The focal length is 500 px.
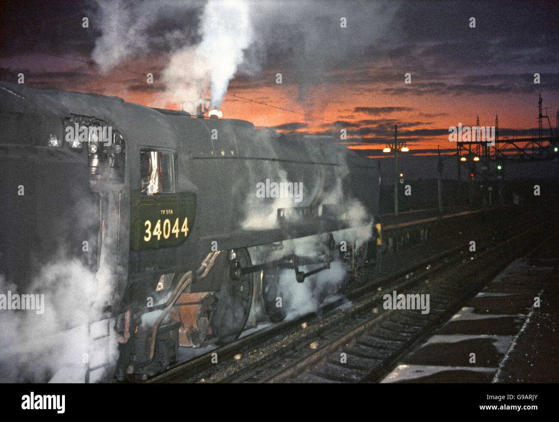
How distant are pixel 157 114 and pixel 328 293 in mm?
6989

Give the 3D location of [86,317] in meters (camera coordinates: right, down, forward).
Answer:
(-2.05, 1.13, 5.34)

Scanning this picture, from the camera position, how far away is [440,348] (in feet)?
27.9

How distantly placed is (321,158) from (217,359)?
17.9ft

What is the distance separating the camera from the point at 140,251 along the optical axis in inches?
232

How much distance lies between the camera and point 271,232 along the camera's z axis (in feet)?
29.2

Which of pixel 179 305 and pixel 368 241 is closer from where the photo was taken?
pixel 179 305

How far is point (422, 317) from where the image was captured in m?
10.7

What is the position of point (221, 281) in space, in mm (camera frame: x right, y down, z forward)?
(-893, 1081, 7695)

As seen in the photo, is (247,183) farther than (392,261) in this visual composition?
No

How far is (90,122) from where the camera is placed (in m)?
5.54

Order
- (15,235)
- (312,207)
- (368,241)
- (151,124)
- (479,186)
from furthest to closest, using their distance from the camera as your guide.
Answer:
(479,186)
(368,241)
(312,207)
(151,124)
(15,235)

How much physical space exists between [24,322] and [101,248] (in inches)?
41.4

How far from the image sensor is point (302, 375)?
23.6 ft

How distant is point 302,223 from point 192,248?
3.88 metres

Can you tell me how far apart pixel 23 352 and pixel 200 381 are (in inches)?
102

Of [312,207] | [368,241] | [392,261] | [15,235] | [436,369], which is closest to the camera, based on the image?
[15,235]

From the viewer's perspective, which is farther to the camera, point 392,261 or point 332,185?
point 392,261

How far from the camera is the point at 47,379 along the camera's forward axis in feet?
17.5

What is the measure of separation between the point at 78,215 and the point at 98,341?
154cm

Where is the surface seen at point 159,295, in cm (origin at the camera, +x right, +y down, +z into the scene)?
(-155, 110, 652)

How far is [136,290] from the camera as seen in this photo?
5.94 metres

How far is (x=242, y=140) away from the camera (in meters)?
8.34
